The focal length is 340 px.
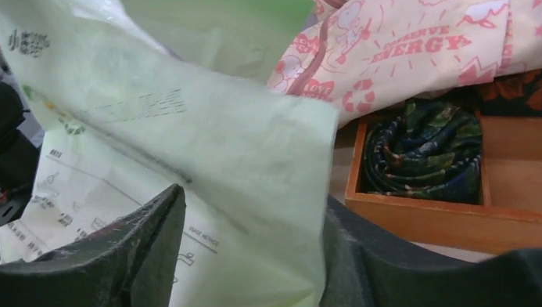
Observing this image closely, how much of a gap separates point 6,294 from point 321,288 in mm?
94

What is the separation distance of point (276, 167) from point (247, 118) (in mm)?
17

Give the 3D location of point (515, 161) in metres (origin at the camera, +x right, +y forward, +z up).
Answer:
(0.201, 0.285, -0.007)

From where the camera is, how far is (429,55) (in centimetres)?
23.8

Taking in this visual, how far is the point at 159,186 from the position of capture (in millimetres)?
181

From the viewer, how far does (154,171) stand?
0.180m

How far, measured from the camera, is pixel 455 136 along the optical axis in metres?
0.244

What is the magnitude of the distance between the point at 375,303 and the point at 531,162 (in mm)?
286

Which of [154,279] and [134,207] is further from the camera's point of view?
[134,207]

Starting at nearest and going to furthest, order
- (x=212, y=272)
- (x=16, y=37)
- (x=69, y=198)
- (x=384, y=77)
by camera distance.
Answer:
(x=212, y=272)
(x=16, y=37)
(x=69, y=198)
(x=384, y=77)

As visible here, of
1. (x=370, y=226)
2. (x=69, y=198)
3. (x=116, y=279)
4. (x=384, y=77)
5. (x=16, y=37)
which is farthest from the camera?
(x=384, y=77)

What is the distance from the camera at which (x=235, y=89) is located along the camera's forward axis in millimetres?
98

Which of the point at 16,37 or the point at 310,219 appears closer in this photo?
the point at 310,219

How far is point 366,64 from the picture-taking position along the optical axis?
0.282m

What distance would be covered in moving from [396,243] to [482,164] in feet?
0.629

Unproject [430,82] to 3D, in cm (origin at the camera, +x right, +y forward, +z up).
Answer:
(11.0, 23.7, 4.9)

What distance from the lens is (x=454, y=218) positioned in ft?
0.748

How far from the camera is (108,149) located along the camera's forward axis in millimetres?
210

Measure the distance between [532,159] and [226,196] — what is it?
0.281 metres

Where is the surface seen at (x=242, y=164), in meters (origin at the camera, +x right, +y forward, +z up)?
(-0.009, 0.104, -0.003)

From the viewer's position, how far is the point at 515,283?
3.8 cm

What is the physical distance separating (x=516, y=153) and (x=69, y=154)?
1.123 ft

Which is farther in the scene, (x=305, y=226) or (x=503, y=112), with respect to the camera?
(x=503, y=112)
